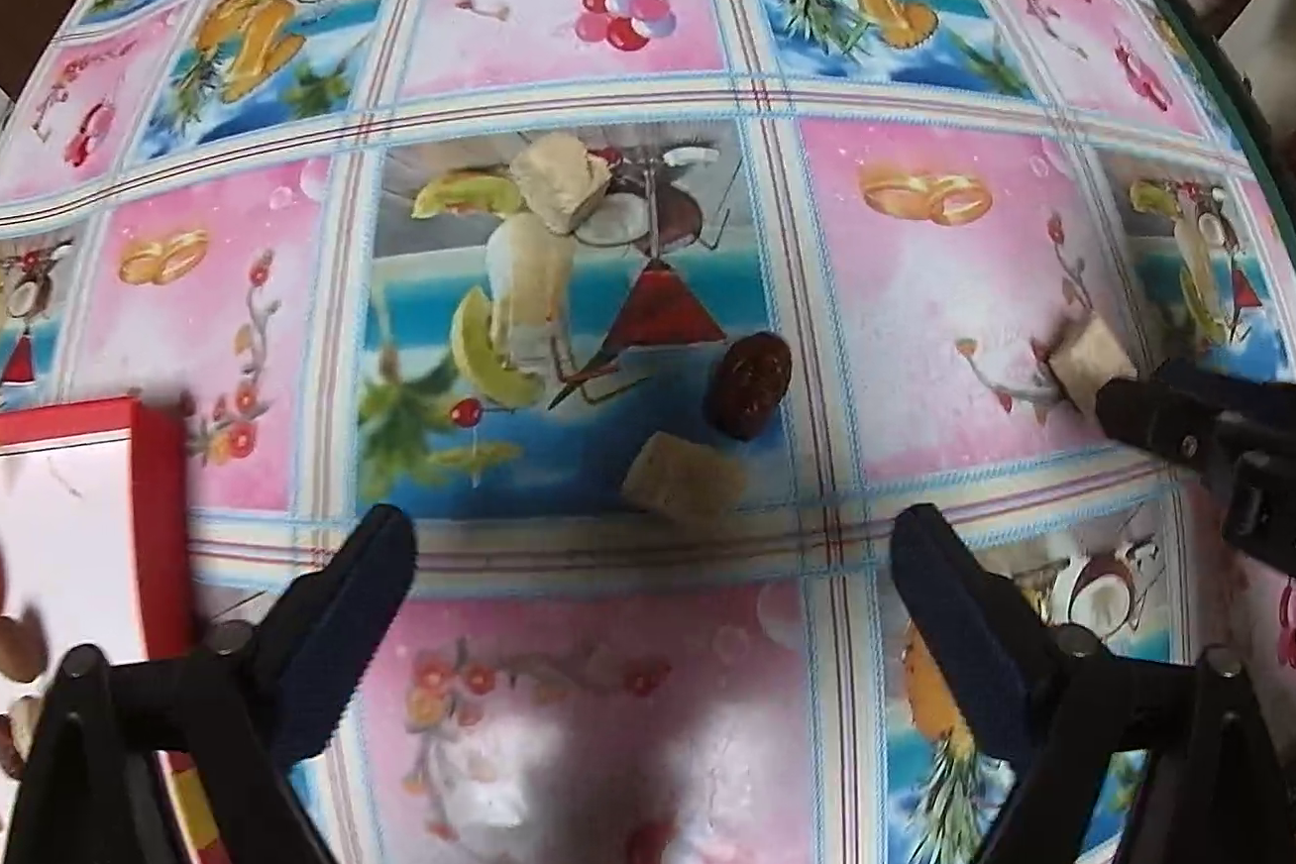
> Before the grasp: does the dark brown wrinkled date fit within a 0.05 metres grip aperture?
Yes.
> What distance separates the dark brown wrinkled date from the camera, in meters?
0.155 metres.
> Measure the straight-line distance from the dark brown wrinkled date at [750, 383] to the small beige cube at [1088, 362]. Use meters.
0.110 metres.
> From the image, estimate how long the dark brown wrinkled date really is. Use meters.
0.030 metres.
